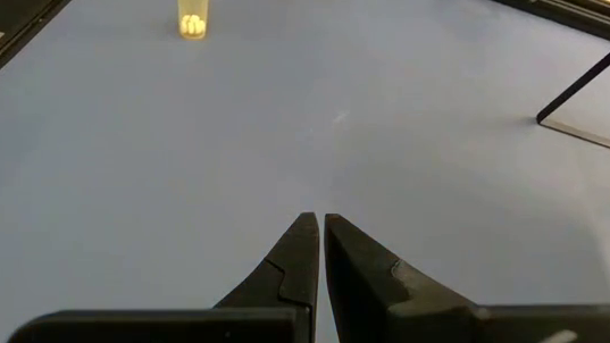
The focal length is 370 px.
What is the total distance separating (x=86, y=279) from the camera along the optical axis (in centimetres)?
19.3

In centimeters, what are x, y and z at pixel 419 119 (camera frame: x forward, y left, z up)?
(32.9, -10.0, 4.5)

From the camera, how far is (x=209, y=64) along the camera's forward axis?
11.93 inches

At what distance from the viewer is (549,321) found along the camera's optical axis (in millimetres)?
36

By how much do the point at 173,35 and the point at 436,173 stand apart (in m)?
0.25

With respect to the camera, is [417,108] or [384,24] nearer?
[417,108]

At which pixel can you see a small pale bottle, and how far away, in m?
(193,5), 0.290 m

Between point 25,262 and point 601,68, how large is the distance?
1.424 feet

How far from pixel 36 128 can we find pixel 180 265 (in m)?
0.13

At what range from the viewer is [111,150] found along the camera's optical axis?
23.8 centimetres

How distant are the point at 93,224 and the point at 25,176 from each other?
0.173 ft

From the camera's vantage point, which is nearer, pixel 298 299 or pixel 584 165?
pixel 298 299

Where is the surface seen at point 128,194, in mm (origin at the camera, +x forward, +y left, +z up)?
(225, 109, -14)

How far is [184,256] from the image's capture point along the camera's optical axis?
0.21 meters

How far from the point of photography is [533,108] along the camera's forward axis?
0.38 m

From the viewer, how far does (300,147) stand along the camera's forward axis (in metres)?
0.28

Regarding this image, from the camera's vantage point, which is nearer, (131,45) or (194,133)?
(194,133)

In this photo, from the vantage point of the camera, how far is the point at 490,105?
1.206ft
